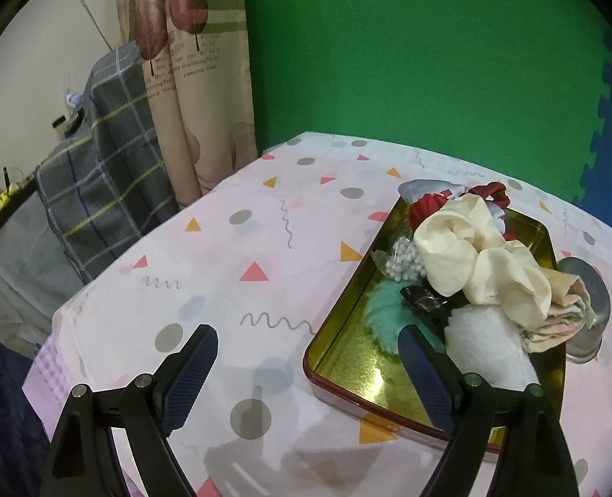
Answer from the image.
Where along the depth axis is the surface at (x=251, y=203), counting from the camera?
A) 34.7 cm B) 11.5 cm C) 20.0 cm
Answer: A
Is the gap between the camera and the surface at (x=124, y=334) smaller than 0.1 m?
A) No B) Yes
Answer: A
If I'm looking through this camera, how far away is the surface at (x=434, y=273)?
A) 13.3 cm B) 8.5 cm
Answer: A
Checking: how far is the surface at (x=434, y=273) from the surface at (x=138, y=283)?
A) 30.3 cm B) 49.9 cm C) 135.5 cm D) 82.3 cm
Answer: A
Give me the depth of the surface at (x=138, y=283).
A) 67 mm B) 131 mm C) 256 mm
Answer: C
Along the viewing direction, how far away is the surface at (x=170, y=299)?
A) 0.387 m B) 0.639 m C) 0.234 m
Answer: C
